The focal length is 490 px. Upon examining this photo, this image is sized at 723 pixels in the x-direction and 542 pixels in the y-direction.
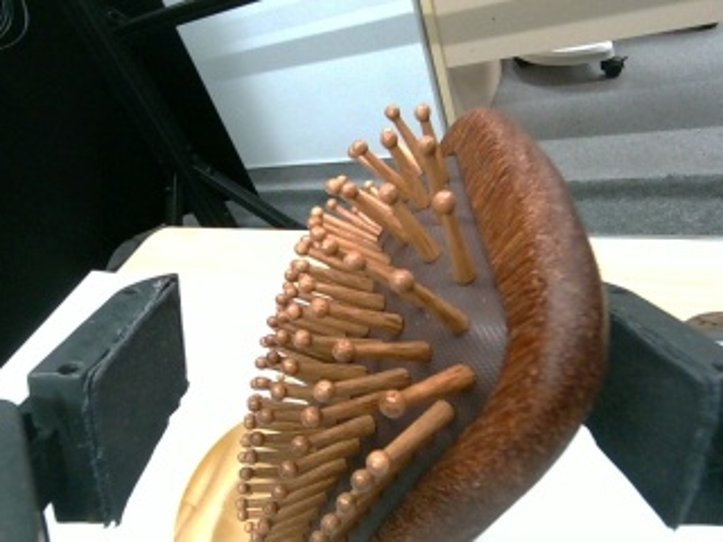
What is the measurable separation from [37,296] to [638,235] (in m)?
1.52

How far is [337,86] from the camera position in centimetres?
139.4

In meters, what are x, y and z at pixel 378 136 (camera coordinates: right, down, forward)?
(0.048, -0.404, 1.483)

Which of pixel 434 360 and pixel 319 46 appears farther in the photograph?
pixel 319 46

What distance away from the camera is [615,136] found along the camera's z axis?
55.64 inches

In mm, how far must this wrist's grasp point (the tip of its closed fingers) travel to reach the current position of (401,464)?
51

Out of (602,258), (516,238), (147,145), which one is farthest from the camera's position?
(147,145)

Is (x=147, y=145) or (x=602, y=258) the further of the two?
(x=147, y=145)

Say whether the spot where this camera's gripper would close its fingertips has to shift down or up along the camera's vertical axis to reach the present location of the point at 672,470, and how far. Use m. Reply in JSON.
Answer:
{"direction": "down", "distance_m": 0.022}

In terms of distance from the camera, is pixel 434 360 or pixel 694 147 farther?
pixel 694 147

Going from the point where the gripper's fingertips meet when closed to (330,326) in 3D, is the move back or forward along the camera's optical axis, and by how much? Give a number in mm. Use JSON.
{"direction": "back", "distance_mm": 33}

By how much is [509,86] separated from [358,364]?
190.2cm

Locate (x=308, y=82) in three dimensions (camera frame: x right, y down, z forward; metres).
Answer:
(-0.156, -0.549, 1.419)

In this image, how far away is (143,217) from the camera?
1.53 meters

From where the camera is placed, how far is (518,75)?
1815mm

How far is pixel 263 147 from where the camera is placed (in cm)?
166.3

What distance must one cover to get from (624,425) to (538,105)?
1741 millimetres

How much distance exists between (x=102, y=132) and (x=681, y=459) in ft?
5.12

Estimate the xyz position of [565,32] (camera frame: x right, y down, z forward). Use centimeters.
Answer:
(46.4, -54.5, 115.7)

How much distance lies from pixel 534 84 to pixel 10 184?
1641mm

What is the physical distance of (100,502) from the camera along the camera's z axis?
0.225ft

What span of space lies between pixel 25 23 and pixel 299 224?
0.88 metres

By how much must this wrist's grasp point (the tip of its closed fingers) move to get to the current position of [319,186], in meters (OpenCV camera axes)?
(-0.146, -0.298, 1.572)

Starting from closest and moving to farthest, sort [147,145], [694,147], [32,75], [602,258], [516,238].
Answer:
1. [516,238]
2. [602,258]
3. [32,75]
4. [694,147]
5. [147,145]

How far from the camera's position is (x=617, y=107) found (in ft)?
4.93

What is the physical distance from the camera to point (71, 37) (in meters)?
1.23

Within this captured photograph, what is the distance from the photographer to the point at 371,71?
52.37 inches
